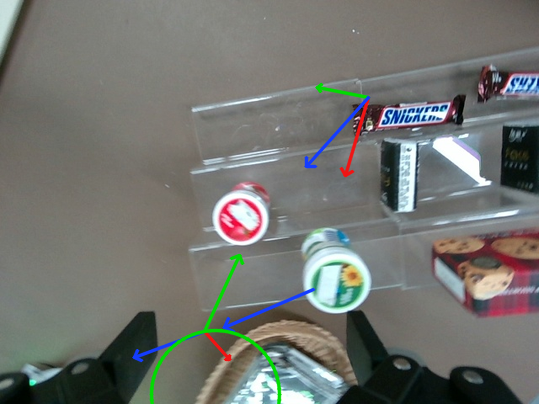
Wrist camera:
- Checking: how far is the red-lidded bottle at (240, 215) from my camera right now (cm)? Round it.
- Roughly 32 cm.
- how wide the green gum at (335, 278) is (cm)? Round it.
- Roughly 5 cm.
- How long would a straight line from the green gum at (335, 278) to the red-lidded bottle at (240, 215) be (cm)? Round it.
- Roughly 11 cm.
